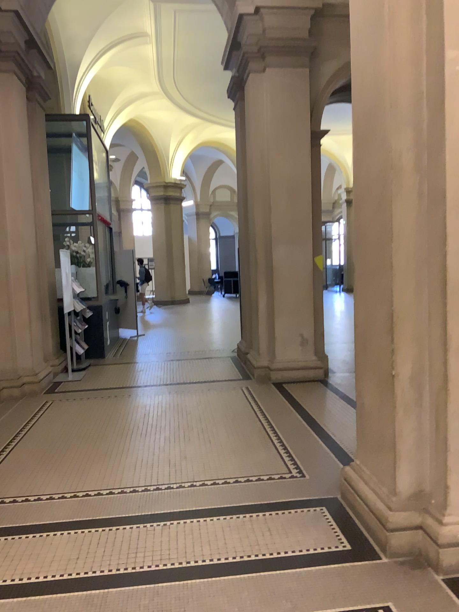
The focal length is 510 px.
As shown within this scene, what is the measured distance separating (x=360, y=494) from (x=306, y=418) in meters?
1.81

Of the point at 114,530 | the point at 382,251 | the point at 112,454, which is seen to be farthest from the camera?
the point at 112,454

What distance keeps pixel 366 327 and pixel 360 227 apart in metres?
0.56

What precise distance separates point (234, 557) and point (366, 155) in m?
2.24

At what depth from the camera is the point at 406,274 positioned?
2650 mm

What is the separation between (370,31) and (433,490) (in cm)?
246

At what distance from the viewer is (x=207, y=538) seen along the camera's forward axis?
2818 mm

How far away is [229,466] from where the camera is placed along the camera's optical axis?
379cm

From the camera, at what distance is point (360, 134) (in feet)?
9.32

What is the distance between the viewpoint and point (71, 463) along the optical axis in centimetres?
394

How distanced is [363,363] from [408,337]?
331 millimetres

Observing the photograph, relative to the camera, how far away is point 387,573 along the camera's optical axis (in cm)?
246

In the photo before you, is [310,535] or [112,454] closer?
[310,535]

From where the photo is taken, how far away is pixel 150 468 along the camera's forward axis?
380 cm

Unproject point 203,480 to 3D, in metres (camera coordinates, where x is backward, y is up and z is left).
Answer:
(-3.55, -1.27, 0.18)

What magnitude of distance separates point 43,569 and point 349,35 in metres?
3.33

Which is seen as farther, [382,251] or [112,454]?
[112,454]

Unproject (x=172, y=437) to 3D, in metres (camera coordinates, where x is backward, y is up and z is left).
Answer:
(-4.46, -1.21, 0.49)

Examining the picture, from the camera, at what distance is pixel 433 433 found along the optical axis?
2641 millimetres

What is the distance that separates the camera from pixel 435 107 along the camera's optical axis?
247cm

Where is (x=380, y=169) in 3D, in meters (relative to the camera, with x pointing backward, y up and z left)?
(-2.64, 0.67, -0.79)

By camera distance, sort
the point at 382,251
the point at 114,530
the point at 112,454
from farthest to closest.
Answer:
the point at 112,454 > the point at 114,530 > the point at 382,251
